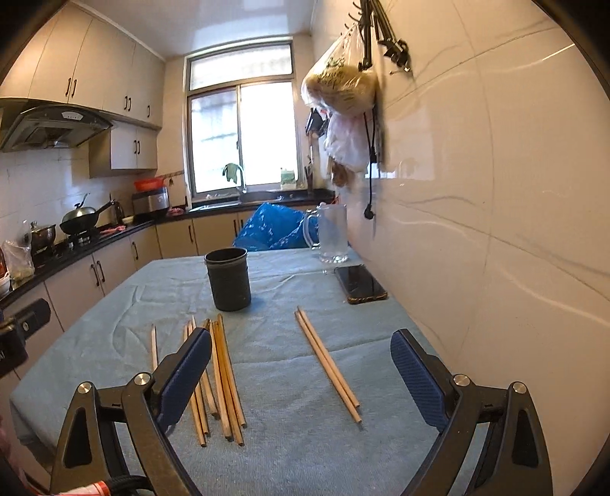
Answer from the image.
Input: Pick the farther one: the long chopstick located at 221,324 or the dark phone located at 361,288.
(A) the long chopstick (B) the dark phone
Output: B
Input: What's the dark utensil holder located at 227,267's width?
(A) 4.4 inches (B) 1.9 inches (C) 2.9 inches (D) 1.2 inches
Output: C
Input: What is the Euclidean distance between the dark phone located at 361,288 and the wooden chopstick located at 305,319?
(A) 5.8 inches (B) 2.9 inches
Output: A
